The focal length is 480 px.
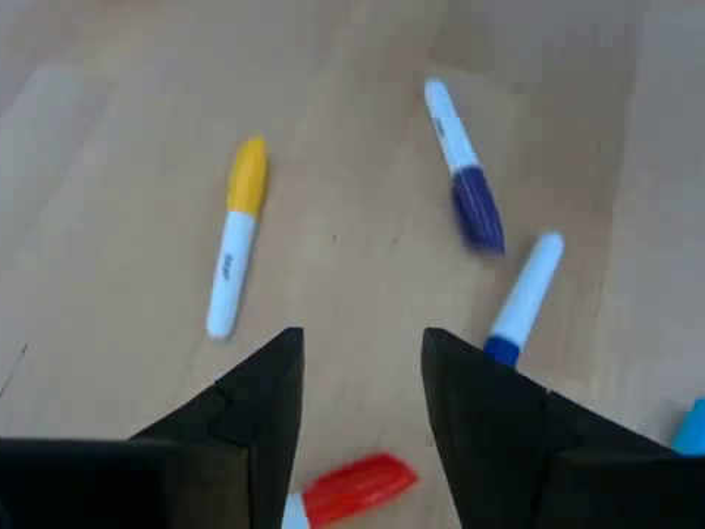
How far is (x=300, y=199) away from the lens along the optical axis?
206 millimetres

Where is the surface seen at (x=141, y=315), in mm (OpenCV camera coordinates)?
(-84, 20, 182)

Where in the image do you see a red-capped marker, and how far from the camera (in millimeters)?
(350, 485), 154 millimeters

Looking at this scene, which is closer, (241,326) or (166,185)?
(241,326)

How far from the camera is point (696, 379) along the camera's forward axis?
0.184 m

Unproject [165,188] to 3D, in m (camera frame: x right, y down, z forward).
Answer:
(-0.083, -0.034, 0.205)

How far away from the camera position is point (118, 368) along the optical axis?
0.569 feet

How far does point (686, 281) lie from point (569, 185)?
0.192 ft

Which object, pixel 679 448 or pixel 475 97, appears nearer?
pixel 679 448

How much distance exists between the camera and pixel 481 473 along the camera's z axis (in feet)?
0.245

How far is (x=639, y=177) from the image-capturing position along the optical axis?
21.8cm

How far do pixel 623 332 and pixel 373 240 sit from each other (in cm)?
10.2

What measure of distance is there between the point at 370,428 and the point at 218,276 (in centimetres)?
8.0

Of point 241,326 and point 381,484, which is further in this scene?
point 241,326

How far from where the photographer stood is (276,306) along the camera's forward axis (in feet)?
0.611

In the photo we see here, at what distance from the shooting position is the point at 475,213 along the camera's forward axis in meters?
0.196

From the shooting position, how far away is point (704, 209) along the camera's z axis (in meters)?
0.213

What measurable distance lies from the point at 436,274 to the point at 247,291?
7.6 cm
